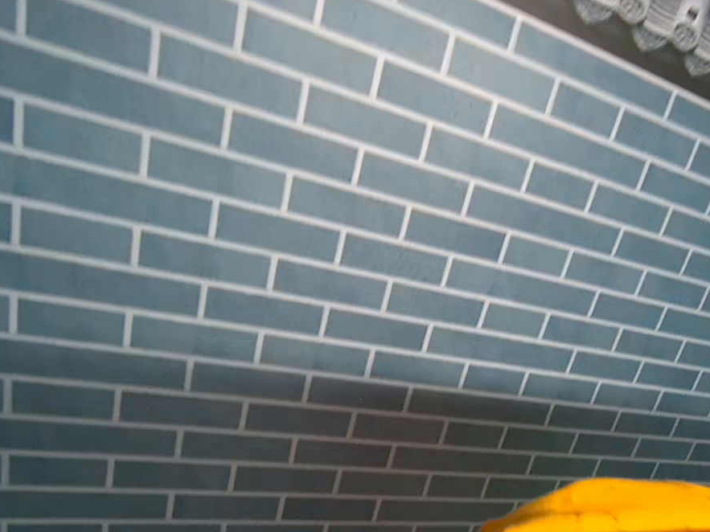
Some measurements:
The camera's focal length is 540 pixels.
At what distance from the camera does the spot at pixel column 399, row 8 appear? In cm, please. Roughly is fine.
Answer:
roughly 51 centimetres
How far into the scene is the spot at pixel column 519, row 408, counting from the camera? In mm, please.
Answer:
roughly 708 millimetres
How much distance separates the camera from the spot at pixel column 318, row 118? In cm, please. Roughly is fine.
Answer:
roughly 53 centimetres
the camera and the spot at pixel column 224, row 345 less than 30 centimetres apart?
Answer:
no
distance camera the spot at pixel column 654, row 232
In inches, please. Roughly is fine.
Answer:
roughly 26 inches
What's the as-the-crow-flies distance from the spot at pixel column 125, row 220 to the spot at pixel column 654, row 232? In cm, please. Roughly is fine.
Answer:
roughly 60 centimetres
